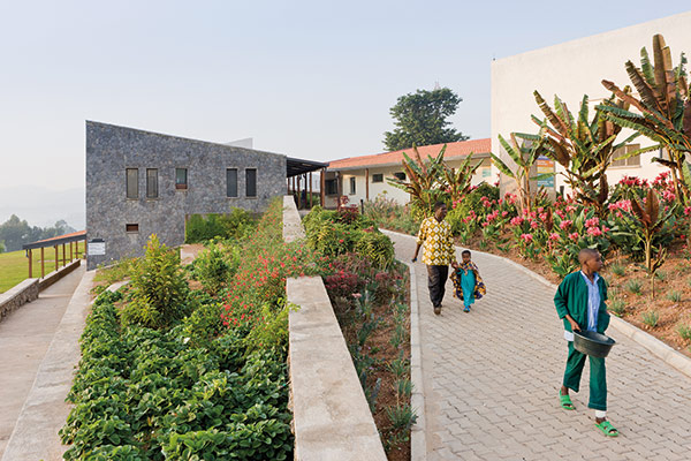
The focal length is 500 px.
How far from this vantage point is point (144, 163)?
83.7ft

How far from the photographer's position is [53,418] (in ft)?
17.0

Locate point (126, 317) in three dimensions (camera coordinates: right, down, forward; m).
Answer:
(-3.41, 1.35, 7.83)

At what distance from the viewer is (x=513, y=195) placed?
14.6 m

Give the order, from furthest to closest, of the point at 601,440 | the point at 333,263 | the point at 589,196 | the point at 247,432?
the point at 589,196, the point at 333,263, the point at 601,440, the point at 247,432

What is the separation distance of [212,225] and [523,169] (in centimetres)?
1698

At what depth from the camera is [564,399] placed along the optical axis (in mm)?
5168

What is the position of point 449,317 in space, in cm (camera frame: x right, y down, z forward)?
(169, 141, 819)

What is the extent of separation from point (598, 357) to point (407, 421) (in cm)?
184

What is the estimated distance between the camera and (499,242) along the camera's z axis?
45.2ft

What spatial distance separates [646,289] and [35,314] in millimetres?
15468

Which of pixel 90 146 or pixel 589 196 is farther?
pixel 90 146

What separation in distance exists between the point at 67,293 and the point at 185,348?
860 inches

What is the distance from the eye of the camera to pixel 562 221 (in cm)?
1041

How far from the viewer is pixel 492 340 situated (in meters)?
7.16

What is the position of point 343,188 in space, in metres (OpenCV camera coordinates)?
(-0.12, -2.95, 35.44)

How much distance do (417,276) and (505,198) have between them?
16.8 feet

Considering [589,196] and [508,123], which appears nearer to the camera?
[589,196]

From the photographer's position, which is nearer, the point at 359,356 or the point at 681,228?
the point at 359,356

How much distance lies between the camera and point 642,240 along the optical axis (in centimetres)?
917

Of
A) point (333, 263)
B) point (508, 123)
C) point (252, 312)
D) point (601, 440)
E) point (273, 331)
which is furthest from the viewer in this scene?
point (508, 123)

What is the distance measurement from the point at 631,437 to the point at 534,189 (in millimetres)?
10718

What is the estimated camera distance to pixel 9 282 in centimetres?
3506
